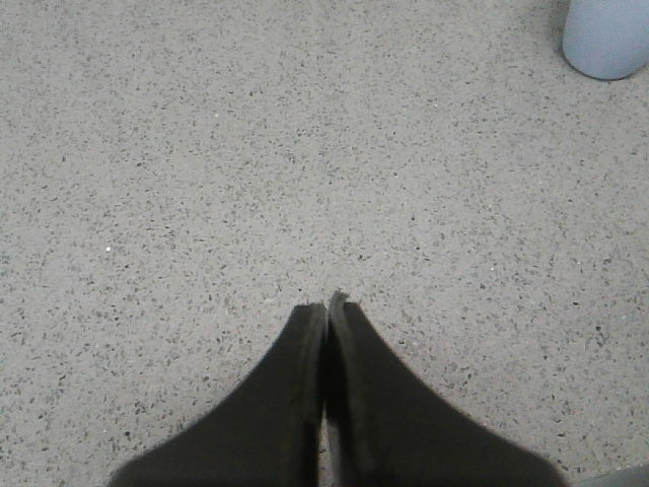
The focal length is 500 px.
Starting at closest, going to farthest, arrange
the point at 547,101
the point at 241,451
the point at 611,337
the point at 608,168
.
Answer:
the point at 241,451
the point at 611,337
the point at 608,168
the point at 547,101

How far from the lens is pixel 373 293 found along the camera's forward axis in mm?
272

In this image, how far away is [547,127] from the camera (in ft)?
1.072

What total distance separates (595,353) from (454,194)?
11.3cm

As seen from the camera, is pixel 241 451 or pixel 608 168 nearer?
pixel 241 451

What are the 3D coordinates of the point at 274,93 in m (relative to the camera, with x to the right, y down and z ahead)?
(-0.035, -0.088, 0.344)

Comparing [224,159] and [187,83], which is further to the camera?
[187,83]

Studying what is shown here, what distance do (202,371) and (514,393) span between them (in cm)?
15.5

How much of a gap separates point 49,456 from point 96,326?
0.063 metres

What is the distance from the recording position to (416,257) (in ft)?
0.926

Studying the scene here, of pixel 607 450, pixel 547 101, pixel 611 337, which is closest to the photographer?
pixel 607 450

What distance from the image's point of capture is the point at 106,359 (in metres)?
0.256

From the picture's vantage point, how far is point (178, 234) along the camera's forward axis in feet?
0.952

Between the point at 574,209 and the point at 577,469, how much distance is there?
0.141 meters

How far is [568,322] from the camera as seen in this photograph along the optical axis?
0.263 m

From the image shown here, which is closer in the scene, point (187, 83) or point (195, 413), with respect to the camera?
point (195, 413)

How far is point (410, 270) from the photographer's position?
10.96 inches

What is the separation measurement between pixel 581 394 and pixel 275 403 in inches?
8.81

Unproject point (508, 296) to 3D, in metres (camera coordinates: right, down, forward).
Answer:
(0.099, 0.041, 0.270)

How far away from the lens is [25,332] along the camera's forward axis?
0.864ft

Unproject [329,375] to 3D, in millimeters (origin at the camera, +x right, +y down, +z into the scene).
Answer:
(1, 33, 106)

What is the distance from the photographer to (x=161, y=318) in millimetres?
266

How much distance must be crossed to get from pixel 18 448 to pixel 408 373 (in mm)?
233
